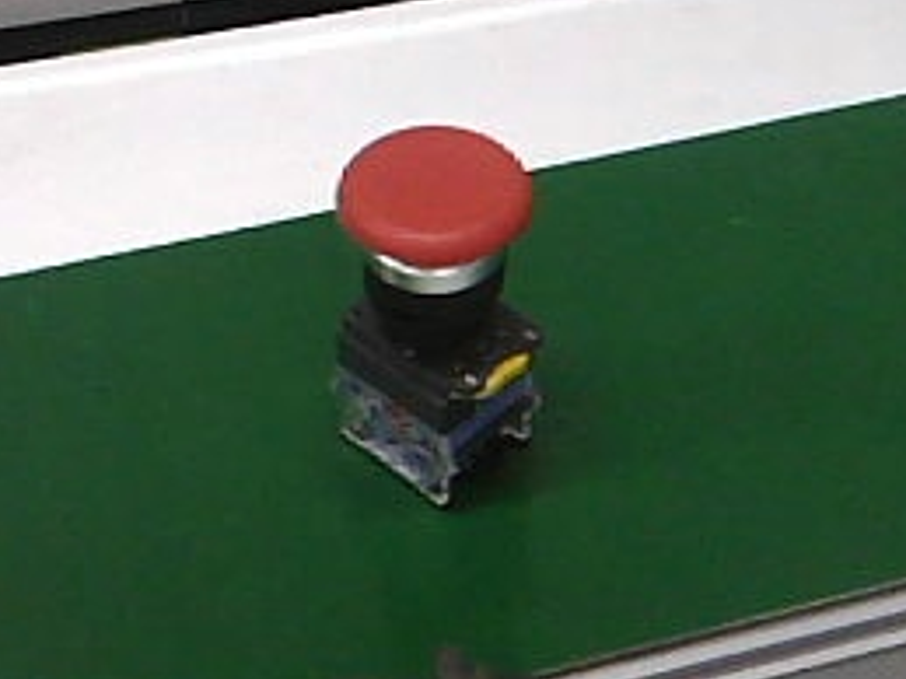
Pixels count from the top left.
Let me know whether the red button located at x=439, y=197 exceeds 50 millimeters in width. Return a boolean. False
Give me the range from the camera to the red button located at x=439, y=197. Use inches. Approximately 13 inches
